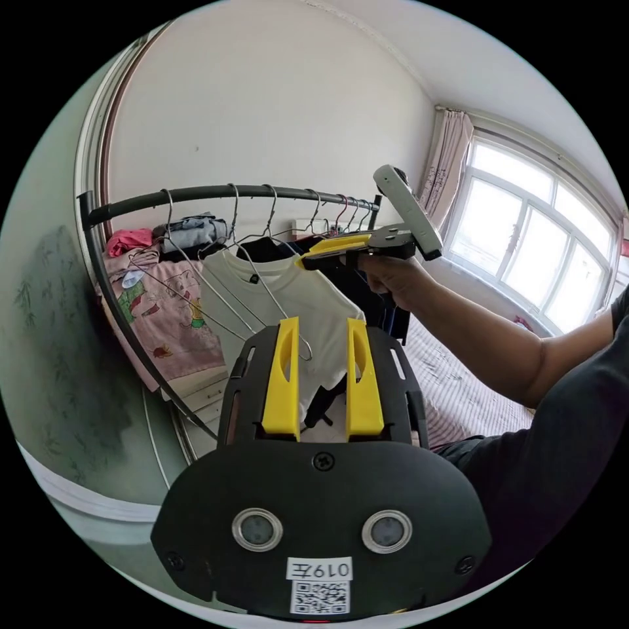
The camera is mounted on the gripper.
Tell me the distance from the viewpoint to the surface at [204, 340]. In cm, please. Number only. 106.5
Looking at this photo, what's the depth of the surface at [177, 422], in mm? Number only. 1339
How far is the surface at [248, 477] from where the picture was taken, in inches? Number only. 1.6
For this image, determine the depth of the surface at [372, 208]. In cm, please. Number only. 63.3
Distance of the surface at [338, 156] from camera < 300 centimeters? Yes.
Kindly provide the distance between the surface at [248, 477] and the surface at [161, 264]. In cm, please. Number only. 112.6
